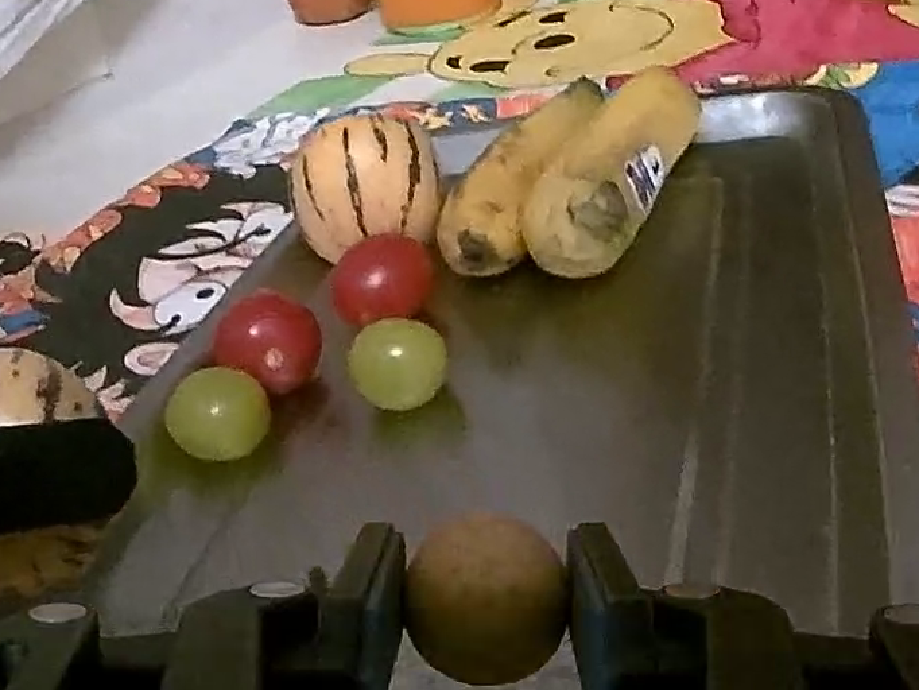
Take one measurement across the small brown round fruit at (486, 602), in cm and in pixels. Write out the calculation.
Real size: about 2.3 cm
Edge pixels: (486, 515), (486, 685)
Size in pixels = 685 - 515 = 170 px
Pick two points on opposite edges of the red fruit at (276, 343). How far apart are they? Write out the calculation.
Real size: about 3.1 cm
Edge pixels: (222, 314), (317, 365)
Size in pixels = sqrt((317 - 222)^2 + (365 - 314)^2) = 108 px
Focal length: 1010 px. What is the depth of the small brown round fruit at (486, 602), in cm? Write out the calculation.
Distance = focal length * real size / size in pixels = 1010 * 2.3 / 170 = 13.7 cm
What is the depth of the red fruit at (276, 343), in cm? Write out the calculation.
Distance = focal length * real size / size in pixels = 1010 * 3.1 / 108 = 29.0 cm
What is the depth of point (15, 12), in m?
0.486
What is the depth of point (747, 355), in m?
0.246
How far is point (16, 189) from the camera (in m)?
0.496
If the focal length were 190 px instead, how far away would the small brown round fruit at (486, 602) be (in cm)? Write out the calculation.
Distance = focal length * real size / size in pixels = 190 * 2.3 / 170 = 2.6 cm
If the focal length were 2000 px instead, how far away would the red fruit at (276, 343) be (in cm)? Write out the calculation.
Distance = focal length * real size / size in pixels = 2000 * 3.1 / 108 = 57.4 cm
